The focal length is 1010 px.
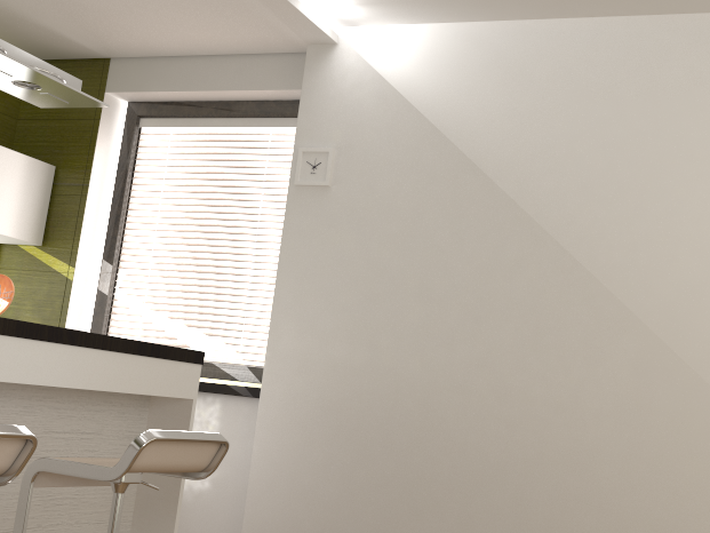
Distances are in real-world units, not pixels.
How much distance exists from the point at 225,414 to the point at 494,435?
1365 mm

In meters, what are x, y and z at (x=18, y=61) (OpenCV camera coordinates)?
(-1.12, -0.69, 3.47)

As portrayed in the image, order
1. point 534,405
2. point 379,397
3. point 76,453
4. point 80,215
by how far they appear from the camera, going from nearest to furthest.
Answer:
point 76,453 → point 534,405 → point 379,397 → point 80,215

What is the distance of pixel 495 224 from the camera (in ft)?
14.3

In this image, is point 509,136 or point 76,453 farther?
point 509,136

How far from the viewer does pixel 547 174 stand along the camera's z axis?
429 centimetres

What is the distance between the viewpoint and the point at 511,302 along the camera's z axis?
4258 mm

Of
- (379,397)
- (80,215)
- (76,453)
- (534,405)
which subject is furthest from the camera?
(80,215)

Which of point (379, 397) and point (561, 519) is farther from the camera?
point (379, 397)

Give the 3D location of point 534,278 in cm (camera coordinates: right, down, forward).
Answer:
(76, 5, 423)

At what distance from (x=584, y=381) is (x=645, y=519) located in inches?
22.9

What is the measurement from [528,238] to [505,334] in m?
0.42

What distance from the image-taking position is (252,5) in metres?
4.50

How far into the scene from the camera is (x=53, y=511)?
3793 mm

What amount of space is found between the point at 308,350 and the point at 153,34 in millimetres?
1763

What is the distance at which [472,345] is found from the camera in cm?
430

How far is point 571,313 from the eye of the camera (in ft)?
13.6

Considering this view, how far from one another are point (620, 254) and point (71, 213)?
292cm

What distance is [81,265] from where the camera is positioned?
543cm

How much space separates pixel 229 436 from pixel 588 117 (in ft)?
7.26

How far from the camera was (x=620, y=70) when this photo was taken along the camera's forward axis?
4230 millimetres

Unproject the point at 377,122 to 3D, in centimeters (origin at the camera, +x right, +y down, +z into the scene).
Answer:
(11, -66, 467)

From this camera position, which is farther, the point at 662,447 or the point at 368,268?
the point at 368,268
